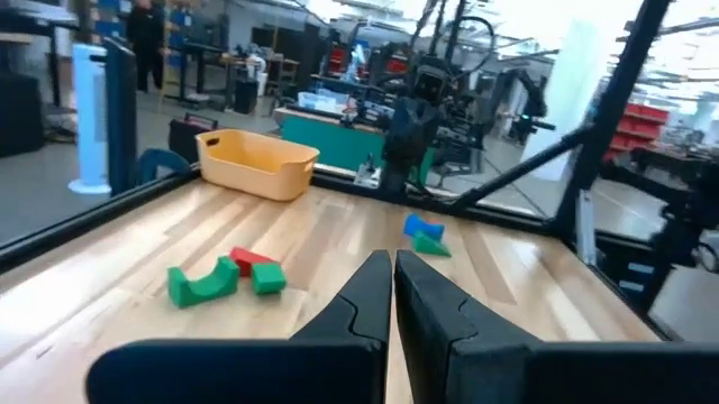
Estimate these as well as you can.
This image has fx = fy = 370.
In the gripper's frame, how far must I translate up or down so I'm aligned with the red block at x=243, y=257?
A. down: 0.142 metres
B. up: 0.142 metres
A
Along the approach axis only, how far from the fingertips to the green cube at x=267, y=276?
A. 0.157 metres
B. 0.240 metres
B
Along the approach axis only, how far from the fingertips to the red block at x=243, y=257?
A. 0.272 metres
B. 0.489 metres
A
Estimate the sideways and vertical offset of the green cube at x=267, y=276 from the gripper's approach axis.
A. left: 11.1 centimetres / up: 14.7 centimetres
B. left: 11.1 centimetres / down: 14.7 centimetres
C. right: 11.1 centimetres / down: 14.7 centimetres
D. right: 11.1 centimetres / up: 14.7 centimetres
B
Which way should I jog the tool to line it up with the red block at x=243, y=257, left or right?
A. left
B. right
A
